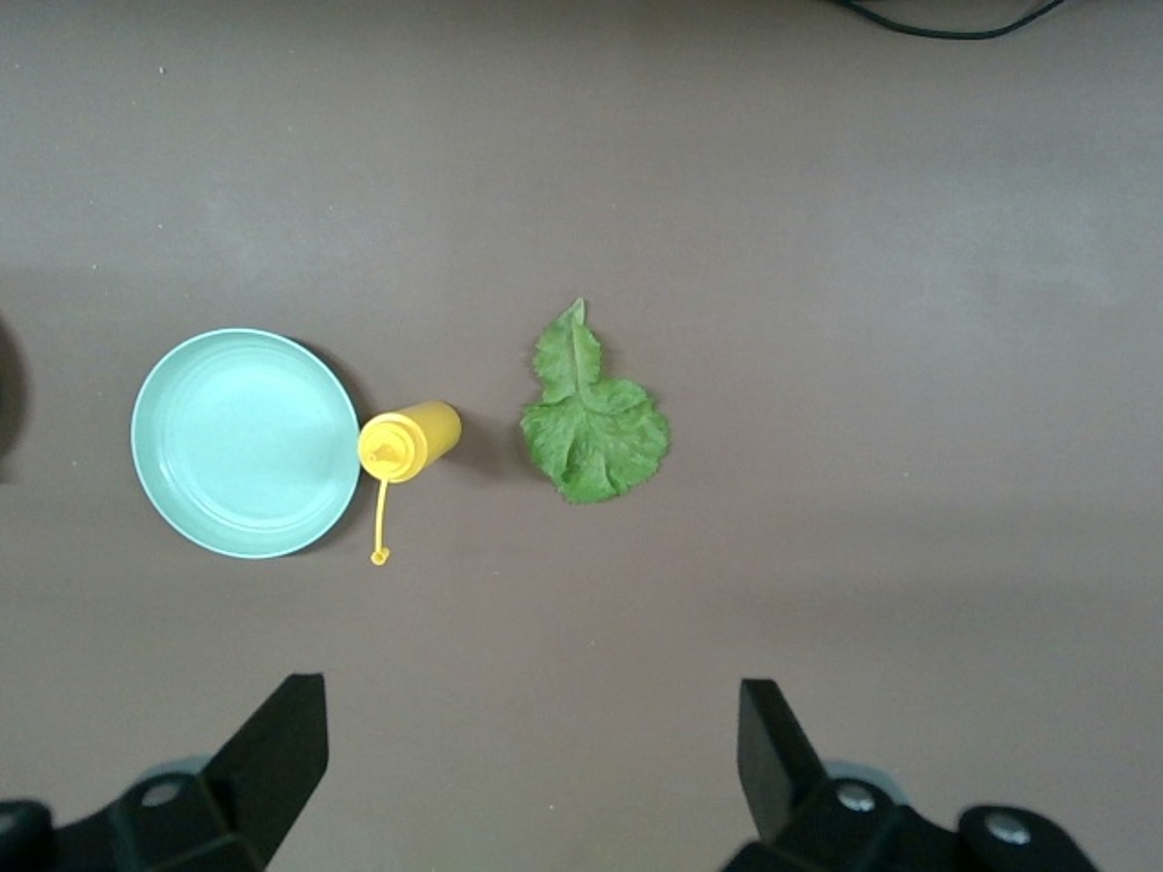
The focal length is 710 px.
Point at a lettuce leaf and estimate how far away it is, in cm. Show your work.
Location: (595, 431)
Edge pixels: (536, 349), (632, 486)
Span in pixels = √((632 - 536)² + (486 - 349)²) = 167 px
True span ≈ 14.3 cm
Depth = focal length · true span / span in pixels = 710 · 14.3 / 167 = 60.8 cm
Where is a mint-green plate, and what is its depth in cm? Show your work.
Location: (244, 435)
Edge pixels: (245, 329), (245, 556)
Span in pixels = 556 - 329 = 227 px
True span ≈ 19.7 cm
Depth = focal length · true span / span in pixels = 710 · 19.7 / 227 = 61.6 cm
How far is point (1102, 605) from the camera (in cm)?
62.2
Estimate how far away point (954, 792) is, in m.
0.651
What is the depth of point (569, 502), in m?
0.619
